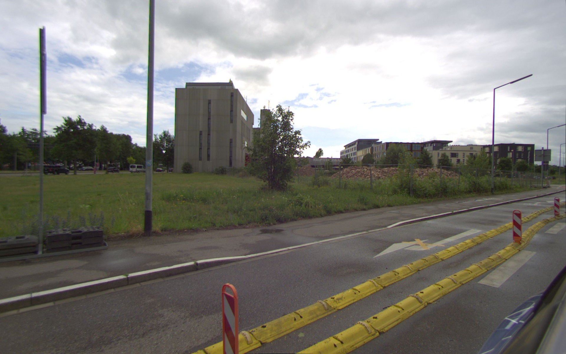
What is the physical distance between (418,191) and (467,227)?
7.89 metres

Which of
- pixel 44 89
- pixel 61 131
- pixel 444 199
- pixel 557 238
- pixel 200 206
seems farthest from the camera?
pixel 61 131

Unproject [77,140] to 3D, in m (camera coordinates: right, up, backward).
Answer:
(-36.13, 5.64, -52.40)

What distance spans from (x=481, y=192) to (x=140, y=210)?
2355 centimetres

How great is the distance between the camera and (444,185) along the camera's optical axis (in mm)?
18318

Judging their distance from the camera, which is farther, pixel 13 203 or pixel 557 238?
pixel 13 203

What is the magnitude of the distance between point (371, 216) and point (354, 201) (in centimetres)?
229

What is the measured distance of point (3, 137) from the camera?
63.8 metres

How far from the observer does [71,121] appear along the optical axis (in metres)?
53.6

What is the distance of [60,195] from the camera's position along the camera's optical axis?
1545cm

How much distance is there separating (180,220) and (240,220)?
158 cm

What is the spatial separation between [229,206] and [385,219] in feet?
16.9

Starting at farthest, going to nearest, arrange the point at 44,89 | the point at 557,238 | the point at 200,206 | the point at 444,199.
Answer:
the point at 444,199
the point at 200,206
the point at 557,238
the point at 44,89

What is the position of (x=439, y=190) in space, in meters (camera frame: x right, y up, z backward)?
(9.68, -0.98, -17.70)

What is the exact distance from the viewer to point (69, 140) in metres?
52.8

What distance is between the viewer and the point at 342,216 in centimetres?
1001

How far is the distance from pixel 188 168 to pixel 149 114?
74.4m

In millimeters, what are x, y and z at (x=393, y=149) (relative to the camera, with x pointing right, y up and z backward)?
(28638, 5899, -73409)

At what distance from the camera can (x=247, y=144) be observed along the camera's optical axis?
18.3 m

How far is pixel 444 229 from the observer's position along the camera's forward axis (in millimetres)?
8216

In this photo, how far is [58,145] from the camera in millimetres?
51445

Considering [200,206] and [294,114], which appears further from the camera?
[294,114]

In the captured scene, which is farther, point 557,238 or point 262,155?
point 262,155
